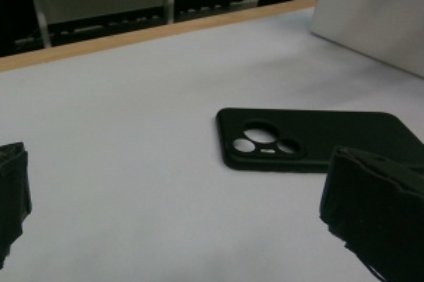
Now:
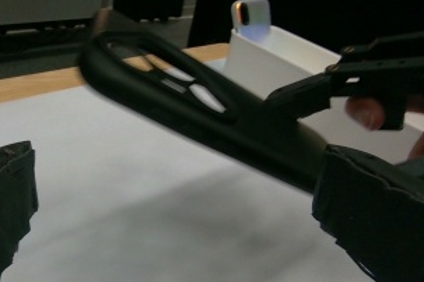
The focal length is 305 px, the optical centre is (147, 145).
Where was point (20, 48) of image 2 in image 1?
hidden
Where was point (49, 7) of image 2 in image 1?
[114, 0]
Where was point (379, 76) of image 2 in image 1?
out of view
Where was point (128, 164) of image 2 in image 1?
[222, 94]
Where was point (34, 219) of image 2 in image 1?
[138, 136]
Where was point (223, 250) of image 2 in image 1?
hidden
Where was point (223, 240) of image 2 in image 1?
hidden
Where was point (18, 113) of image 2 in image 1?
[109, 59]
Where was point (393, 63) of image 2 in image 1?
out of view
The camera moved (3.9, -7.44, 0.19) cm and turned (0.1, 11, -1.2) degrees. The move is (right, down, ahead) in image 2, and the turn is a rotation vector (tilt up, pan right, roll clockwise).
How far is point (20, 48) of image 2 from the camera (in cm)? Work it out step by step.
Same point in image 1: hidden, so can't triangulate
Depth ≈ 191.2 cm
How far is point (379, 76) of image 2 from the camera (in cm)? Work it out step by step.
Same point in image 1: out of view, so can't triangulate
Depth ≈ 17.3 cm
